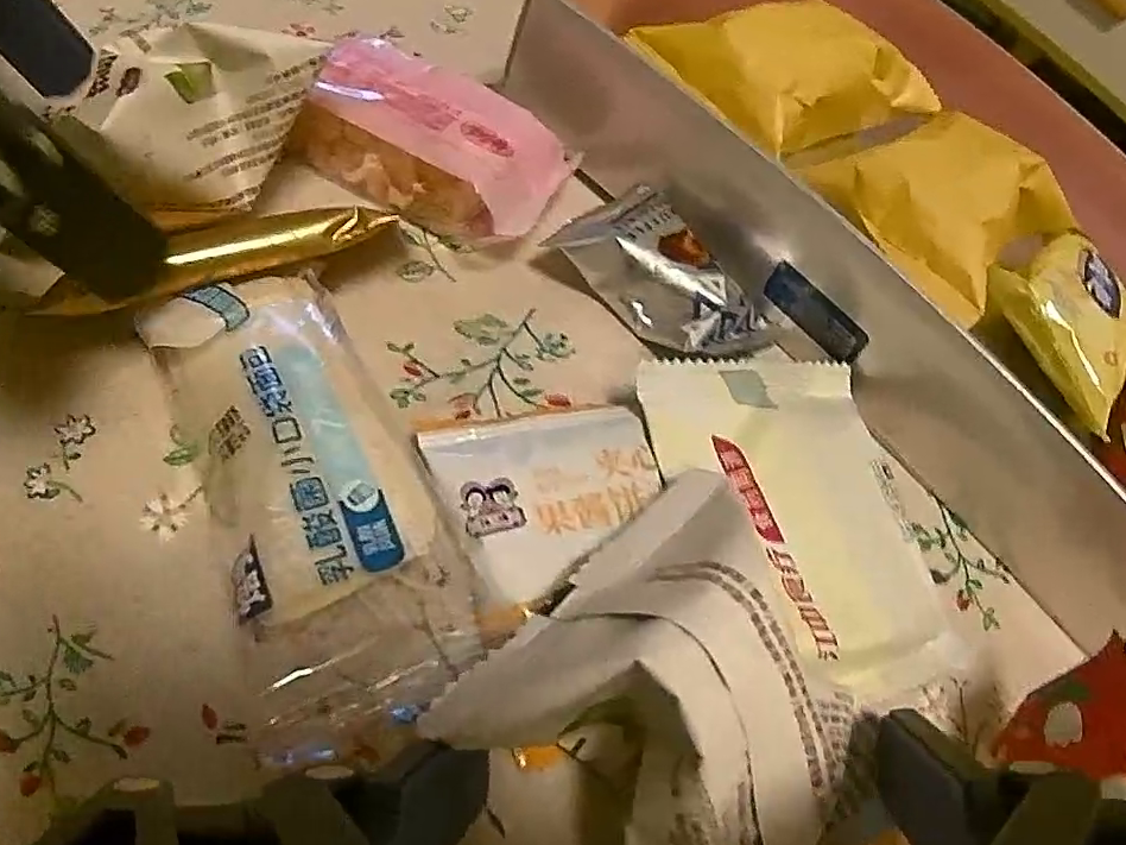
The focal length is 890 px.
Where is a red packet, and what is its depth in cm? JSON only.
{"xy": [1087, 726], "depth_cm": 16.7}
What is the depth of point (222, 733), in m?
0.15
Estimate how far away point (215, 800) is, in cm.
14.0
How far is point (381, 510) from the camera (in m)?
0.16
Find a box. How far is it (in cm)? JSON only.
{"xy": [930, 383], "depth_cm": 22.2}
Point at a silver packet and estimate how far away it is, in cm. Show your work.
Pixel: (677, 275)
Endpoints: (626, 323), (701, 248)
Apparent size = sqrt((701 - 626)^2 + (323 - 248)^2) = 106 px
Physical size ≈ 2.8 cm
Distance = focal length * physical size / apparent size = 890 * 2.8 / 106 = 23.5 cm
